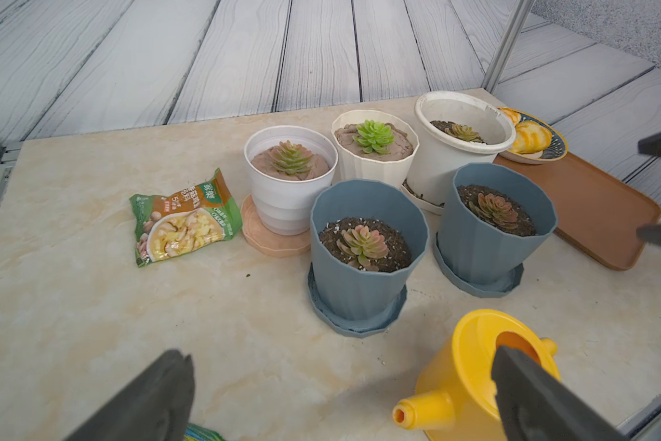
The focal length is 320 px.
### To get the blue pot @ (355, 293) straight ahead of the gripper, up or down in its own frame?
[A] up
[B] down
B

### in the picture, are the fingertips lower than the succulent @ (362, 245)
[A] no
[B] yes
B

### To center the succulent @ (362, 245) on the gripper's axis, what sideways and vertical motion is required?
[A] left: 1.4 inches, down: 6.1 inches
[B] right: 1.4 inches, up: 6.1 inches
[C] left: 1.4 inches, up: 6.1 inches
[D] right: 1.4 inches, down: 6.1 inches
D

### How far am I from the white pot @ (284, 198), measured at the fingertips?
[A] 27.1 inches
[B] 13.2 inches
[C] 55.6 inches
B

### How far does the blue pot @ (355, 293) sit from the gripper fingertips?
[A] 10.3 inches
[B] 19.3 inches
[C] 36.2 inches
A

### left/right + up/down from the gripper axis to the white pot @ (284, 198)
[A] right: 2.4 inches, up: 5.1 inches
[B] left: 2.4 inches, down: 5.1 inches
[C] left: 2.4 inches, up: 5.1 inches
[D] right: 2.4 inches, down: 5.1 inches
B

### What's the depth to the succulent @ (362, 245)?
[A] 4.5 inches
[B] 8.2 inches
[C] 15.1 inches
C

